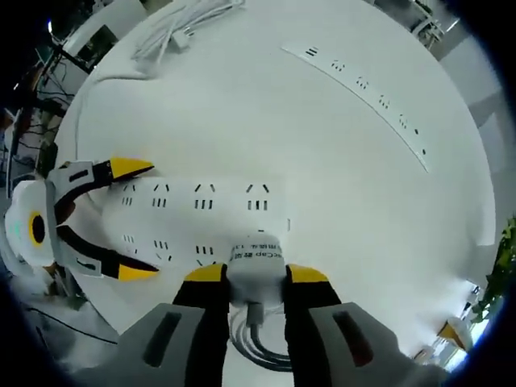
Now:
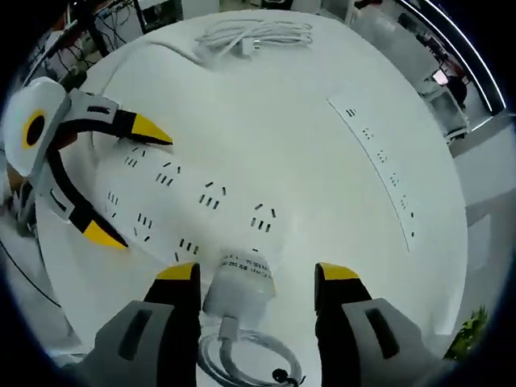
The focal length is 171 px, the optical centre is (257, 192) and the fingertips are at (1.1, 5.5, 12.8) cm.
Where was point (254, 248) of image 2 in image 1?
[259, 229]
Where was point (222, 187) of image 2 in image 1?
[209, 185]
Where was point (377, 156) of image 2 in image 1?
[357, 84]
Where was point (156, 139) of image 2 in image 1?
[137, 170]
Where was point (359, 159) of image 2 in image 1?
[340, 95]
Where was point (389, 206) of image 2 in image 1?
[389, 131]
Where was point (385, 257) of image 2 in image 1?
[402, 186]
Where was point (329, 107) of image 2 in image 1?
[286, 55]
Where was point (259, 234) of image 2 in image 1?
[259, 214]
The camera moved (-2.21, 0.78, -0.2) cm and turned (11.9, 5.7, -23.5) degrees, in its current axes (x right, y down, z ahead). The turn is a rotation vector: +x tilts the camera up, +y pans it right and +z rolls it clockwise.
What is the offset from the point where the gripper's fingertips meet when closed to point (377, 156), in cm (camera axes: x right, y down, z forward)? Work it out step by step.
Same point in image 1: (357, 84)
Lens distortion: too large to triangulate
Depth by eye ≈ 20.7 cm
Right of the camera ≈ 18.1 cm
Down from the camera ≈ -5.6 cm
Offset = (right, down, depth) - fingertips = (18.1, -5.6, 20.7) - (1.1, 5.5, 12.8) = (17.0, -11.1, 7.9) cm
Between the fingers? no
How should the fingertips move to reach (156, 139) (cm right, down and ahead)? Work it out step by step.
Same point in image 1: (137, 170)
Lens distortion: too large to triangulate
Depth by eye ≈ 13.6 cm
Right of the camera ≈ -9.6 cm
Down from the camera ≈ -5.1 cm
Offset = (right, down, depth) - fingertips = (-9.6, -5.1, 13.6) - (1.1, 5.5, 12.8) = (-10.7, -10.6, 0.8) cm
Between the fingers? no
